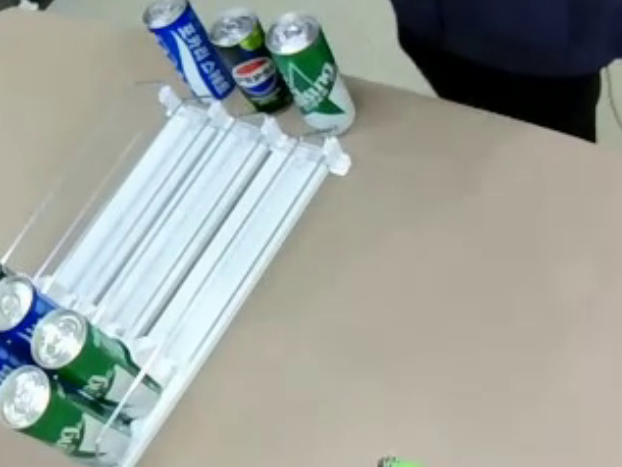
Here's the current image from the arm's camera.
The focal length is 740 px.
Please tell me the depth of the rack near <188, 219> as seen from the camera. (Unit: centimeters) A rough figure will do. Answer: 75 centimeters
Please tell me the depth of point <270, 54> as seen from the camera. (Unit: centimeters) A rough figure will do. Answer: 72 centimeters
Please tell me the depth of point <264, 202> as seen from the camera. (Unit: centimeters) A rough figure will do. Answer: 73 centimeters
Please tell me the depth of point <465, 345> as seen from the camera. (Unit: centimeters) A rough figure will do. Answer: 60 centimeters
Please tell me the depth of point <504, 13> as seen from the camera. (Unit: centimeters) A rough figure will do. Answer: 79 centimeters
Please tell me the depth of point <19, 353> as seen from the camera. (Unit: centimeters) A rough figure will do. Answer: 60 centimeters
